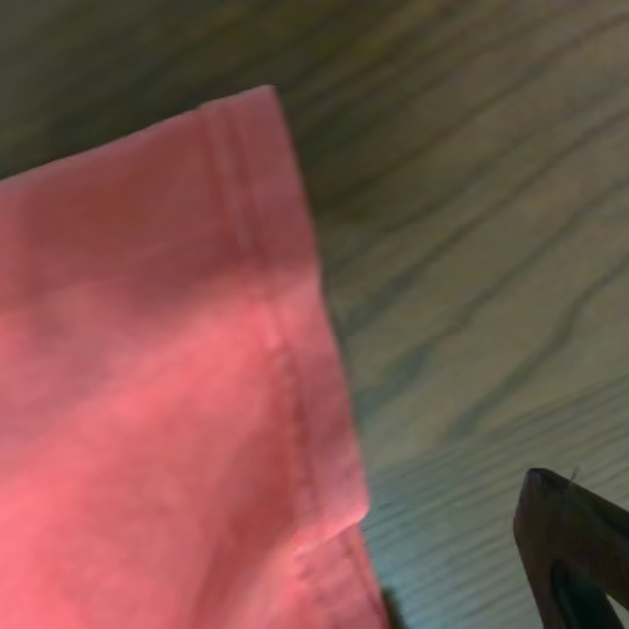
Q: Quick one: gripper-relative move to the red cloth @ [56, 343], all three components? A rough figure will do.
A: About 5 centimetres to the left, 0 centimetres up and 6 centimetres forward.
